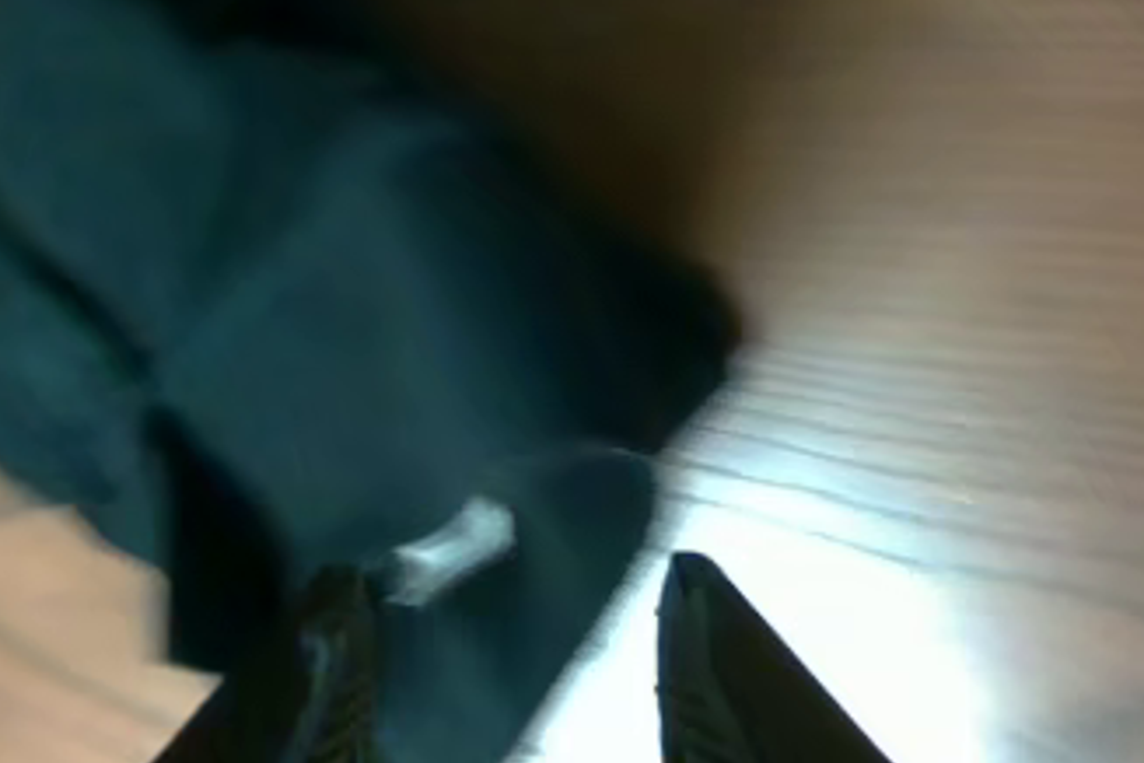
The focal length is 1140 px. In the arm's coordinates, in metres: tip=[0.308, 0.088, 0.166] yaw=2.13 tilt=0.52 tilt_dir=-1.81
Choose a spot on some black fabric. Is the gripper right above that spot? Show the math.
Black fabric: pixel (281, 327)
Where the gripper would land: (798, 341)
Error right in the image ~ -0.086 m
Error up in the image ~ 0.009 m
Image right, in the arm's axes = (cos(yaw), sin(yaw)) = (cos(2.13), sin(2.13)) = (-0.531, 0.848)
Image up, in the arm's axes = (-sin(yaw), cos(yaw)) = (-0.848, -0.531)
Move = error right * image right + error up * image up = -0.086 * (-0.531, 0.848) + 0.009 * (-0.848, -0.531) = (0.038, -0.078) m
New position = tip + move = (0.308, 0.088) + (0.038, -0.078) = (0.346, 0.010) m
Distance to move = sqrt(0.038**2 + (-0.078)**2) = 0.087 m
Lined up (within 0.02 m)? 0.087 >= 0.02, so no
